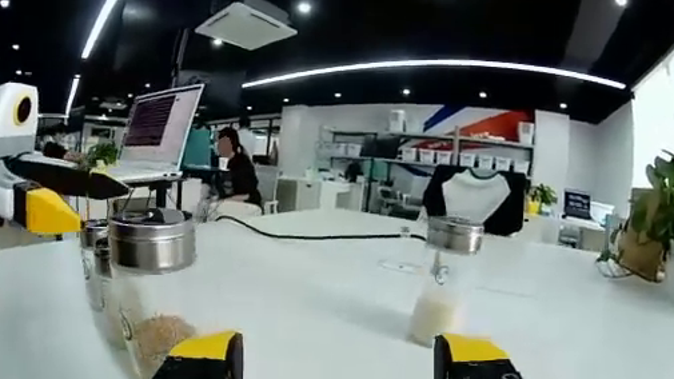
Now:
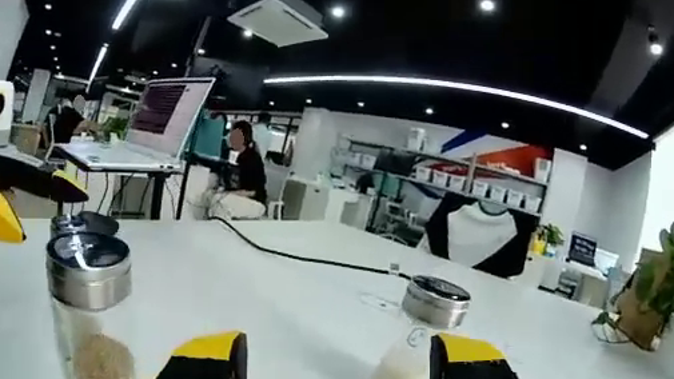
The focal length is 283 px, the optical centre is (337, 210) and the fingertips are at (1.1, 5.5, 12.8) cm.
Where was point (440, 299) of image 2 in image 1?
[457, 226]
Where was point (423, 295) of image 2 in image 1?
[442, 225]
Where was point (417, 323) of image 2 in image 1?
[441, 255]
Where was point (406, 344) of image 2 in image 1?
[434, 284]
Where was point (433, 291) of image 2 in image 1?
[450, 221]
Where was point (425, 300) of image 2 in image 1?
[444, 230]
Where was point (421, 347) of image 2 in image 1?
[448, 284]
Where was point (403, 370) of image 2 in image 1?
[439, 304]
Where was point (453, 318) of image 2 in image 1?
[472, 241]
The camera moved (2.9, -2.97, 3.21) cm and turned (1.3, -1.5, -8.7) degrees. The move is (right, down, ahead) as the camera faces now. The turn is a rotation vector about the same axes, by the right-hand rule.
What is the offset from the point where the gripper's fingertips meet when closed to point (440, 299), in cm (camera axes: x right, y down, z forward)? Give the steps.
In image 1: (457, 226)
Lens distortion: too large to triangulate
Depth: about 18.9 cm
Right of the camera: about 7.4 cm
Down from the camera: about 6.5 cm
Offset = (right, down, depth) - fingertips = (7.4, 6.5, 18.9) - (1.1, 5.5, 12.8) = (6.3, 1.0, 6.1) cm
Would the fingertips close on that exact spot? no
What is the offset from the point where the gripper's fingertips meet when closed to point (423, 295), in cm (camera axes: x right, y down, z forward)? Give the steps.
In image 1: (442, 225)
Lens distortion: small
Corrected for the turn = (442, 225) rotated by (-1.3, 1.5, 8.7) degrees = (447, 248)
Disparity in y = 248 - 295 = -47 px
Pixels from centre = 248 - 210 = 38 px
Depth = (focal length * move down - pixels from centre * move ahead) / disparity = (283 * (-2.97) - 38 * 3.21) / (-47) = (-840.51 - 121.98) / (-47) = -962.49 / (-47) = 20.5 cm
Right of the camera: about 6.6 cm
Down from the camera: about 6.6 cm
Offset = (right, down, depth) - fingertips = (6.6, 6.6, 20.5) - (1.1, 5.5, 12.8) = (5.5, 1.1, 7.7) cm
Would the fingertips close on that exact spot? no
